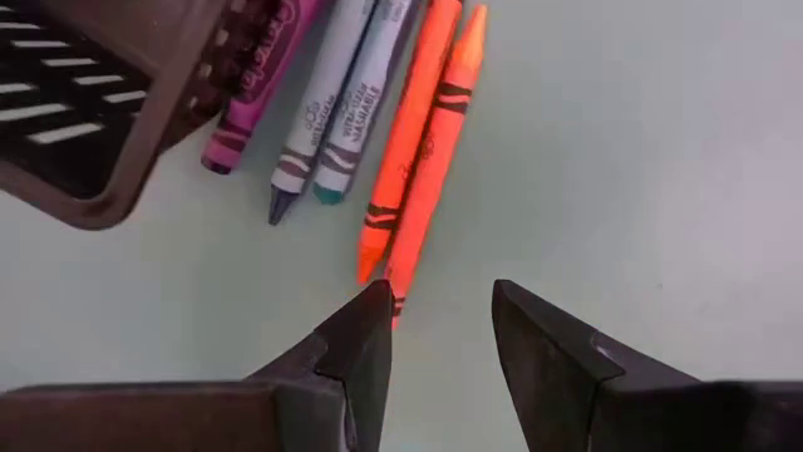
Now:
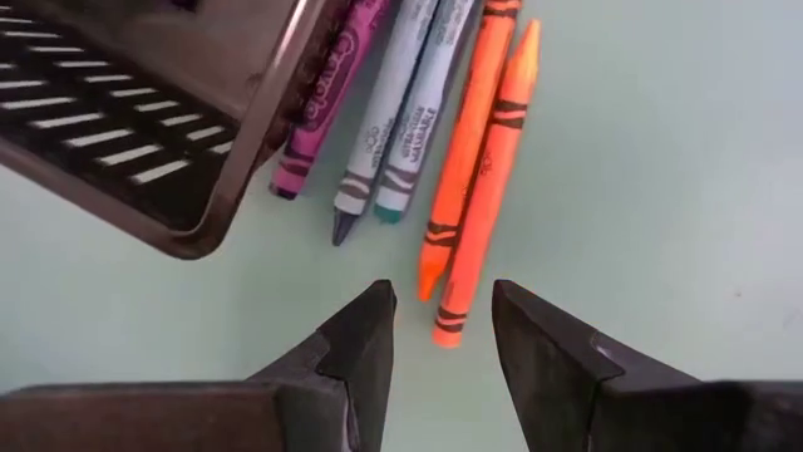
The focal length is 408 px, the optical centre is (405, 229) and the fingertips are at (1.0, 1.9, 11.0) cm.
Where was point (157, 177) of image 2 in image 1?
[61, 139]
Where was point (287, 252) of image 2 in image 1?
[220, 230]
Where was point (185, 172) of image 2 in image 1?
[96, 136]
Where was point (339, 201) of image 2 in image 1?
[276, 178]
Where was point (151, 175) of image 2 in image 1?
[54, 136]
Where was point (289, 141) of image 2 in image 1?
[223, 113]
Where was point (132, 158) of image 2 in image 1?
[31, 116]
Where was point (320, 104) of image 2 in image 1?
[257, 75]
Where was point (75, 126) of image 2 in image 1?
out of view
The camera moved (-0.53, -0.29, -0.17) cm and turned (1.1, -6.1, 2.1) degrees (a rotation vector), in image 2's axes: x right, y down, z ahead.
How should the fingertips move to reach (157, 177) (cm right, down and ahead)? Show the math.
In image 1: (61, 139)
Lens distortion: small
Corrected for the turn = (61, 139) rotated by (-1.1, 6.1, -2.1) degrees = (128, 165)
Parallax in x = 128 - 157 = -29 px
Pixels from centre = 128 - 405 = -277 px
Depth = (focal length × move right - pixels from centre × move ahead) / parallax = (408 × (-0.53) - (-277) × (-0.17)) / (-29) = (-216.24 - 47.09) / (-29) = -263.33 / (-29) = 9.1 cm
Right of the camera = (x - centre x) × depth / focal length = (157 - 405) × 9.1 / 408 = -5.5 cm
Down from the camera = (y - centre y) × depth / focal length = (177 - 229) × 9.1 / 408 = -1.2 cm
Offset = (right, down, depth) - fingertips = (-5.5, -1.2, 9.1) - (1.0, 1.9, 11.0) = (-6.5, -3.1, -1.9) cm
Between the fingers? no
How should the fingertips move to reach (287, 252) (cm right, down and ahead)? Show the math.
In image 1: (220, 230)
Lens distortion: small, but the parallax is too slight for a reliable depth
Depth by eye ≈ 13.0 cm
Right of the camera = (x - centre x) × depth / focal length = (287 - 405) × 13.0 / 408 = -3.8 cm
Down from the camera = (y - centre y) × depth / focal length = (252 - 229) × 13.0 / 408 = 0.7 cm
Offset = (right, down, depth) - fingertips = (-3.8, 0.7, 13.0) - (1.0, 1.9, 11.0) = (-4.8, -1.2, 2.0) cm
Between the fingers? no
